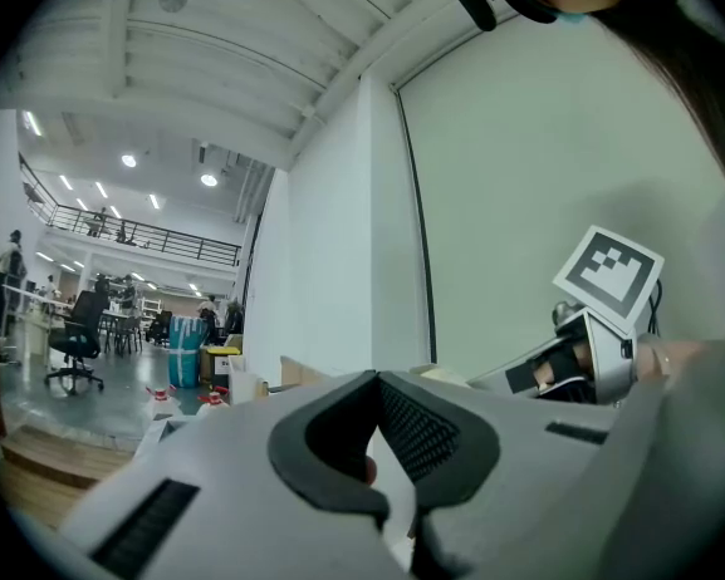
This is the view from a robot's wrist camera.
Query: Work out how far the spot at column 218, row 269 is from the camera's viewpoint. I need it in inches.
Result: Approx. 222.5 inches
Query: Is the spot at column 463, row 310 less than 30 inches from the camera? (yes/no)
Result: Yes
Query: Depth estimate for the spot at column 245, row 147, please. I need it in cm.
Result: Approx. 136.8 centimeters
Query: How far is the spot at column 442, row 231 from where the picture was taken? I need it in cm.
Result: Approx. 57.5 centimeters
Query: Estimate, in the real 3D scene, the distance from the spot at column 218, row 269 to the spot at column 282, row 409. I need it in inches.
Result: Approx. 293.7 inches
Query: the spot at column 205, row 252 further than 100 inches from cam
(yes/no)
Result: Yes
